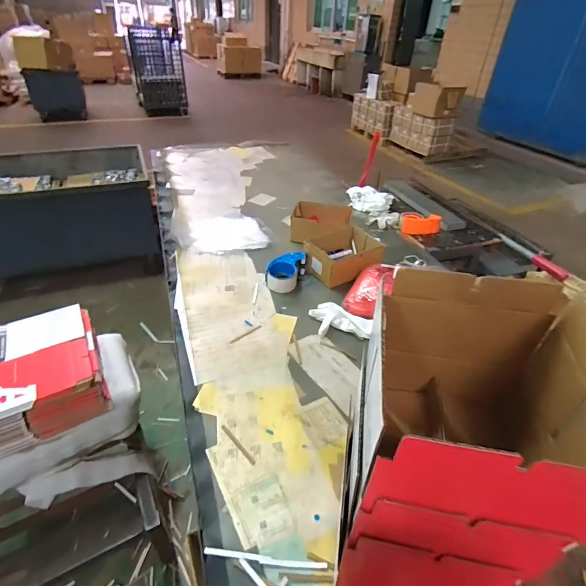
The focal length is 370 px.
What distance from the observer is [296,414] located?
0.72m

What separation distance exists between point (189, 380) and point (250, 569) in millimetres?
366

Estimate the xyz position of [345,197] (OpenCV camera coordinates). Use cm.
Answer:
(22.6, -40.8, 156.9)

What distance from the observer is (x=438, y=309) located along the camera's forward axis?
398 mm

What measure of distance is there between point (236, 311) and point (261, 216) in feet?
1.90

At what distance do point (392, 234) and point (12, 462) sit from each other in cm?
131.7

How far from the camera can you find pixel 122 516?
47.21 inches

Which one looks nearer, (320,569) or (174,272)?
(320,569)

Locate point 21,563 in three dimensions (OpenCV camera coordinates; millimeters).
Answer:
(-781, 777, 1055)

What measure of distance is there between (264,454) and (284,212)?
0.99 metres

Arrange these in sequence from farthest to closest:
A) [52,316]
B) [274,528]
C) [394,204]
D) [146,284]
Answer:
[146,284] > [394,204] > [52,316] > [274,528]

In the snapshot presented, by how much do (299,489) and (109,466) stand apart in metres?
0.79

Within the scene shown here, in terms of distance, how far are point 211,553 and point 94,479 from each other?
75.1cm

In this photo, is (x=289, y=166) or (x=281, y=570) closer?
(x=281, y=570)

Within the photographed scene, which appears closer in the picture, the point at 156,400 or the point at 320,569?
the point at 320,569

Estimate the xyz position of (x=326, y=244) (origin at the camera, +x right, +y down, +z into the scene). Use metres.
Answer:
(0.109, -0.158, 1.194)

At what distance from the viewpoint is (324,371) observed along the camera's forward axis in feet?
2.62

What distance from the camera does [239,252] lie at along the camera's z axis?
120.2cm

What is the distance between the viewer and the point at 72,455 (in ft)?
3.42

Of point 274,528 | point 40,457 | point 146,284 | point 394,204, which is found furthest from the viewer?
point 146,284

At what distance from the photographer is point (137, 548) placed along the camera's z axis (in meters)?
1.18

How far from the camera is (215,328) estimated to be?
2.912 ft

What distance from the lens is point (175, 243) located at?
117.2 cm
